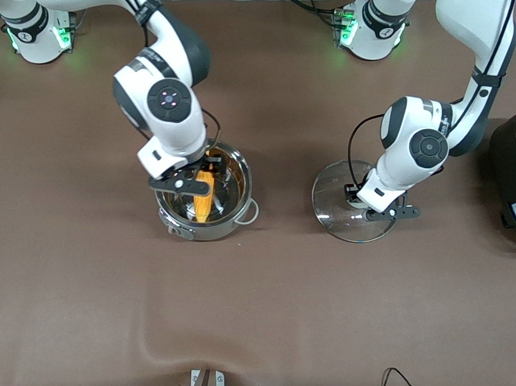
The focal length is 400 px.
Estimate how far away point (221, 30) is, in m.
1.29
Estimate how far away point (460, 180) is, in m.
1.12
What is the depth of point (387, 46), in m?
1.22
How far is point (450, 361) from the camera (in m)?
0.96
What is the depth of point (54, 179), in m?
1.15
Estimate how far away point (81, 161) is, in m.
1.16
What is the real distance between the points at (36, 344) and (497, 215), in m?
1.24
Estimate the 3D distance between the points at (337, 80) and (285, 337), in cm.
76.8
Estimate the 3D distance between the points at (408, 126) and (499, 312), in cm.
60.0
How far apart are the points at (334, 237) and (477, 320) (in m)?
0.39
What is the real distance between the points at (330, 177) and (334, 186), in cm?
2.6
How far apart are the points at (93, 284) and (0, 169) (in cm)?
44.0
